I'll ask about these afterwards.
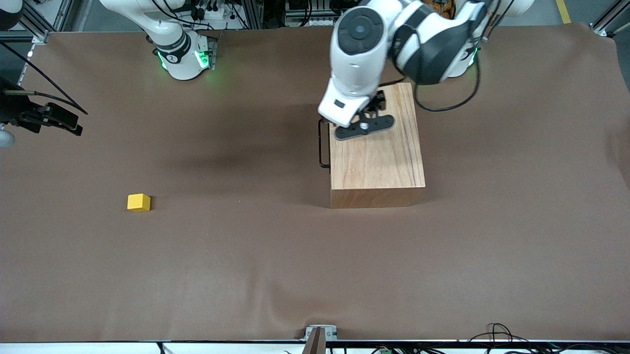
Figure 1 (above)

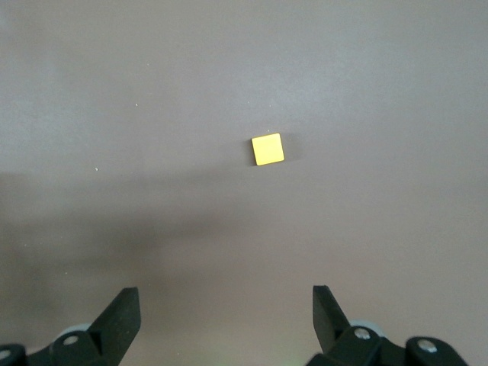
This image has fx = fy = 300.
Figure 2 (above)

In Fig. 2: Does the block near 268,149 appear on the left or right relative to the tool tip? Right.
